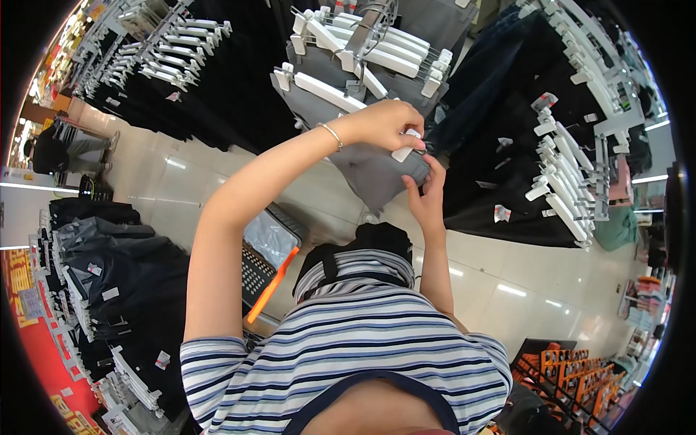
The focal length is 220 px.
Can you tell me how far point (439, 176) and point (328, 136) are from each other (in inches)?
7.42

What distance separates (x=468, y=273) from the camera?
4.677 feet

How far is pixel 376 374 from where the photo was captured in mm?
162

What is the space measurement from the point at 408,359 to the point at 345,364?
0.066 metres

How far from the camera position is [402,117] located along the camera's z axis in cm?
26.8

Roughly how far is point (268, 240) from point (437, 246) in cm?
109.6

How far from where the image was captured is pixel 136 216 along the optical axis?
5.551 feet

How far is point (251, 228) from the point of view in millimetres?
1281

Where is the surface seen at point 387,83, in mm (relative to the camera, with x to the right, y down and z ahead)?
(93, -282, 400)

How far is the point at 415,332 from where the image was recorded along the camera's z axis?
220mm

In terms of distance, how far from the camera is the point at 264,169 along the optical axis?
9.69 inches

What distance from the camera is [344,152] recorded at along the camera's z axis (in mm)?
467

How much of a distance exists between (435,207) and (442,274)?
5.41 inches

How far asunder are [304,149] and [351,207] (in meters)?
1.318

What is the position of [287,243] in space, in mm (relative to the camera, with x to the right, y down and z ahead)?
(-332, 151, 1309)

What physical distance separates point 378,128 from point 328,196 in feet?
4.346

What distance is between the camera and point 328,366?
184 mm

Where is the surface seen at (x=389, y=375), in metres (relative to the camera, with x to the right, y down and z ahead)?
(0.042, 0.141, 0.161)
